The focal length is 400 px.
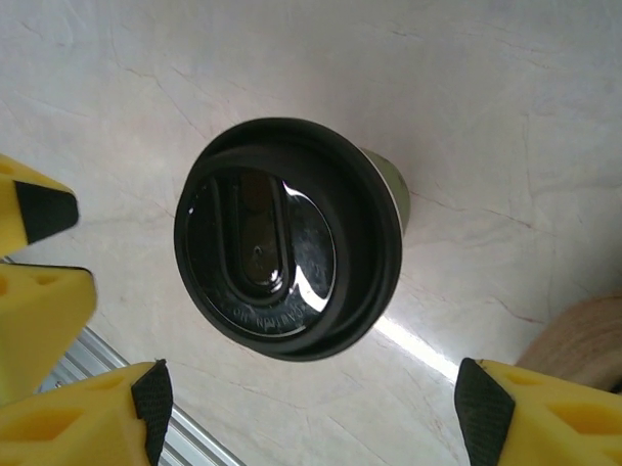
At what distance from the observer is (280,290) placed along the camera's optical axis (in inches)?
5.16

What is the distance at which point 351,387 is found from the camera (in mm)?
278

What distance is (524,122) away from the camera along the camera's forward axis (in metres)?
0.206

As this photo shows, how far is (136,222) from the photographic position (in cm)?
31.8

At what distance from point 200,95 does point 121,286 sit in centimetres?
17.8

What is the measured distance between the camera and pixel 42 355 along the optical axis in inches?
4.24

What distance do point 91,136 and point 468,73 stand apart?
0.916ft

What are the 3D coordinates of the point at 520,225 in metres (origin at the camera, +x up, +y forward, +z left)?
(0.004, 0.217, -0.113)

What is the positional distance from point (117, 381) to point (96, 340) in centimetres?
33.6

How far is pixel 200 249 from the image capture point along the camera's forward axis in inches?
5.63

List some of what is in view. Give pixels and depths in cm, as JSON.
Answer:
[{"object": "lid", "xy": [286, 251], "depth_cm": 12.8}]

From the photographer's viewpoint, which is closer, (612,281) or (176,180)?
(612,281)

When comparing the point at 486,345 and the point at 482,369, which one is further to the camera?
the point at 486,345

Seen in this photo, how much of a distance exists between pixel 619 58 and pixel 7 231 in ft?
0.904

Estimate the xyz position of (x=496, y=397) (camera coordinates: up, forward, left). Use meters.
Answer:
(-0.031, 0.075, -0.035)

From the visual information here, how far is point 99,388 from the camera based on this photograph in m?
0.076

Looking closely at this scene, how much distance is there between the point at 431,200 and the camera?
0.232 meters

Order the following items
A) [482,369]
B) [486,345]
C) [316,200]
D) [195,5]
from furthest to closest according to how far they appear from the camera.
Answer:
[195,5], [486,345], [316,200], [482,369]
